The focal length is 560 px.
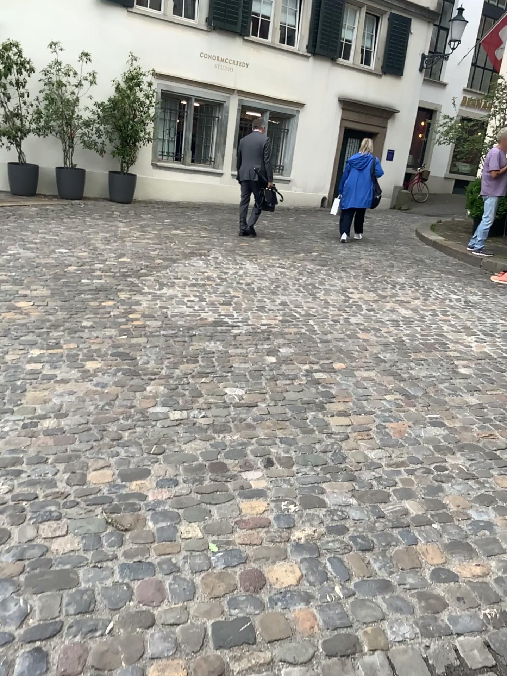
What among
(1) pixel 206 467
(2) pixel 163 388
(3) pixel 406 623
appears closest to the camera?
(3) pixel 406 623

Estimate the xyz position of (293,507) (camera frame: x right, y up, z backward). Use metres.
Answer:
(0.16, -0.68, -2.18)

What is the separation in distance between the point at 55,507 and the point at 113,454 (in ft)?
1.34

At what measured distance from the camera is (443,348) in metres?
4.17

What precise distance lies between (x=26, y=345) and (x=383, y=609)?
270 cm

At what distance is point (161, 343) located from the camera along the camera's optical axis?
3801 mm

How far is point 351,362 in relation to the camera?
376 cm

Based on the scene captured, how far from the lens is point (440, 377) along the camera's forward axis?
11.9ft

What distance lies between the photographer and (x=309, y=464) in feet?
8.16

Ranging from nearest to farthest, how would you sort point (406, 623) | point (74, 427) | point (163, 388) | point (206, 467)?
point (406, 623) < point (206, 467) < point (74, 427) < point (163, 388)

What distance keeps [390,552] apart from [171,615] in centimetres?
80

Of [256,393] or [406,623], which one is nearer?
[406,623]

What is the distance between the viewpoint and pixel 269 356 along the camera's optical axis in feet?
12.2

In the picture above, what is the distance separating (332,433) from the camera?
2789 millimetres

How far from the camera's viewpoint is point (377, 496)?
2287mm

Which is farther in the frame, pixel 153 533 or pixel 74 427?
pixel 74 427

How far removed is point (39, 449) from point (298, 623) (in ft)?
4.48

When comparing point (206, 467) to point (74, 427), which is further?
point (74, 427)

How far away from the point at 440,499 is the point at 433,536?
10.2 inches

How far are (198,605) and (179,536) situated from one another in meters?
0.31

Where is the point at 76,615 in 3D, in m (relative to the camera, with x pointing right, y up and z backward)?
(-0.50, -0.82, -1.61)

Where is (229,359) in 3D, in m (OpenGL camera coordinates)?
(-0.15, -0.18, -3.62)

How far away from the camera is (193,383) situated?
10.6 feet
